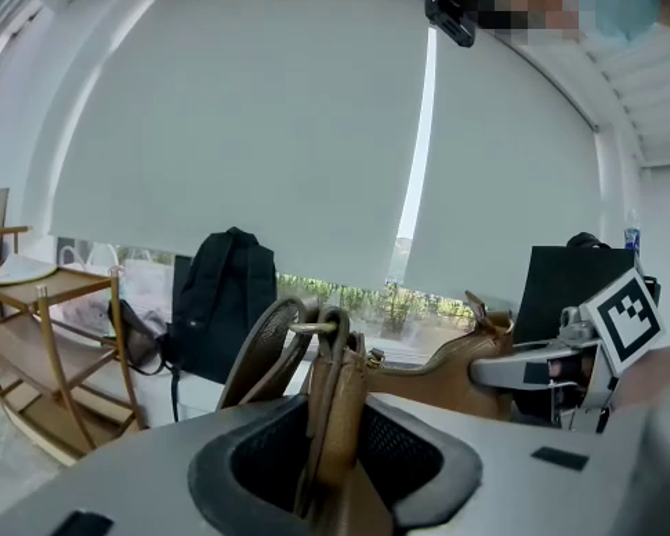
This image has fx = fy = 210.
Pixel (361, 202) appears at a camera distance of 75.4 cm.
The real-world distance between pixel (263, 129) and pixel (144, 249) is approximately 64.1 cm.
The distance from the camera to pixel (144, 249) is 64.2 cm.
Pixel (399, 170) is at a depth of 76.0 cm.
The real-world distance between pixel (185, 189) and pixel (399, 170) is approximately 80.3 cm.
